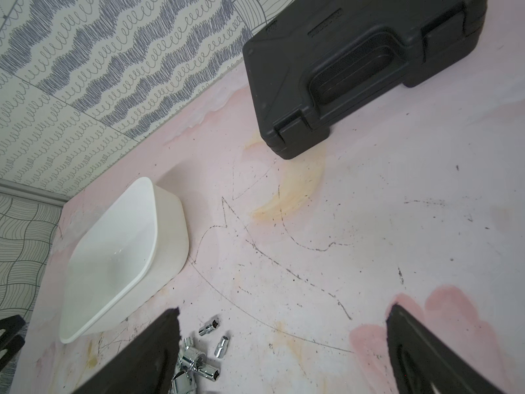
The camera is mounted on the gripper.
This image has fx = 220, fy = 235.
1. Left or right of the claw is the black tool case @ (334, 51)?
right
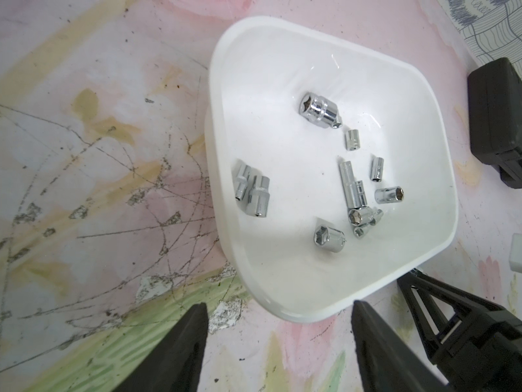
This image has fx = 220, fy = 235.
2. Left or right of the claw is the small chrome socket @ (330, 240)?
right
